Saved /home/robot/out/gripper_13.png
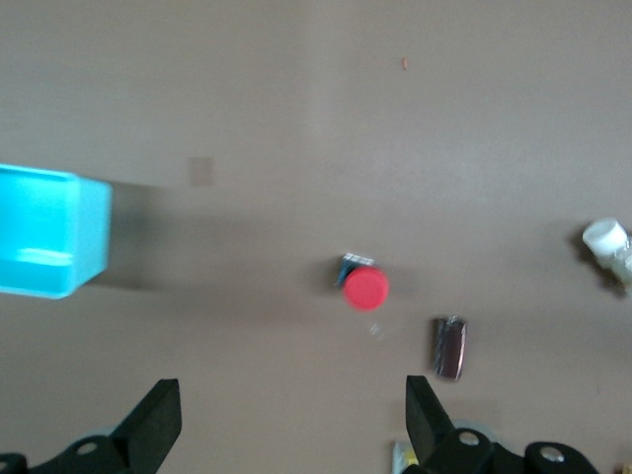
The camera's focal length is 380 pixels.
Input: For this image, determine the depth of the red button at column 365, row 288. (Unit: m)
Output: That's 0.331 metres.
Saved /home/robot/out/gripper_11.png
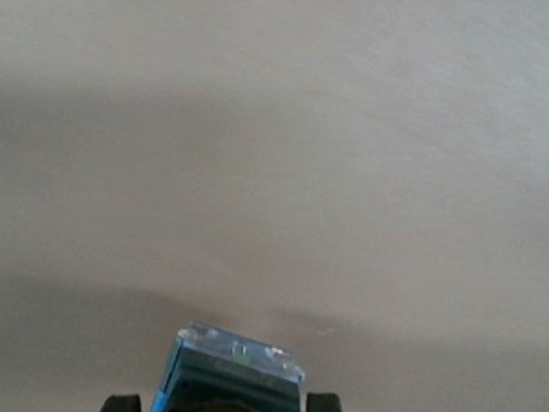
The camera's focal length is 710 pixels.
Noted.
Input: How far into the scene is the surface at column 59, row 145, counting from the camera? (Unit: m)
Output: Looks like 0.241 metres.
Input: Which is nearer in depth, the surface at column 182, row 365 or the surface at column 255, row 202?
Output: Looks like the surface at column 182, row 365.
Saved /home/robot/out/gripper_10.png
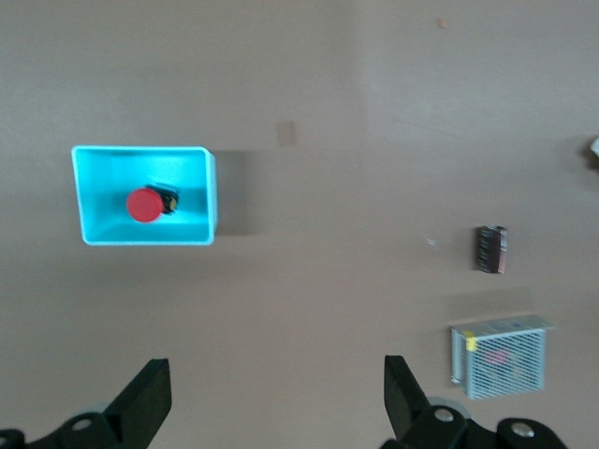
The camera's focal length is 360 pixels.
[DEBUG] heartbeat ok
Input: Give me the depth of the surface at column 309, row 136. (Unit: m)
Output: I'd say 0.457 metres.
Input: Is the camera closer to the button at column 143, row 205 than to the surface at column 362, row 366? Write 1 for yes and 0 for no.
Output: 1
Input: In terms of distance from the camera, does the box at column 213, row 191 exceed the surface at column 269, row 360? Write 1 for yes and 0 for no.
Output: 0
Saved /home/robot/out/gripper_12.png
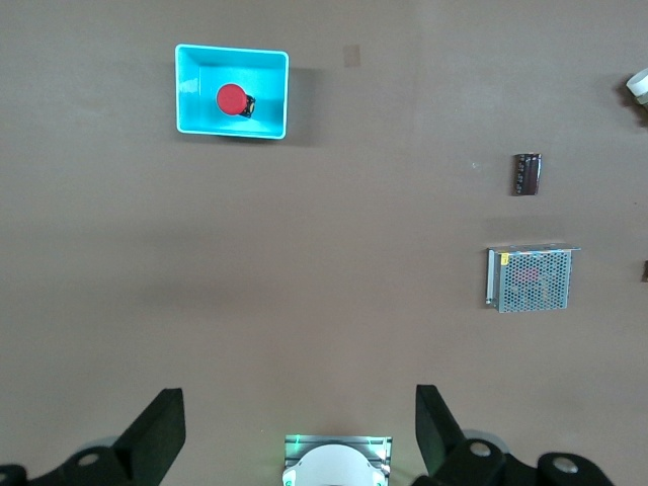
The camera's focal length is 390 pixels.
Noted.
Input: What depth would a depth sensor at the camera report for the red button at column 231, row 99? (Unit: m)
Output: Close to 0.497 metres.
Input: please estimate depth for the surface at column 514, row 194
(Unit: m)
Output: The depth is 0.611 metres.
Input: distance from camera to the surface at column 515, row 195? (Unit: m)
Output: 0.611 metres.
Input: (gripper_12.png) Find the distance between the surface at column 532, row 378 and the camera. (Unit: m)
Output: Roughly 0.688 metres from the viewpoint.
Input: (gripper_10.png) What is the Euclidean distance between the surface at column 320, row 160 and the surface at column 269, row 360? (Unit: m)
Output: That's roughly 0.292 metres.
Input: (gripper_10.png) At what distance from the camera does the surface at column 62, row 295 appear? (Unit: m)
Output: Roughly 0.482 metres.
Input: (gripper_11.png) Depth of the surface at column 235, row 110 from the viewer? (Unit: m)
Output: Somewhere near 0.239 metres.
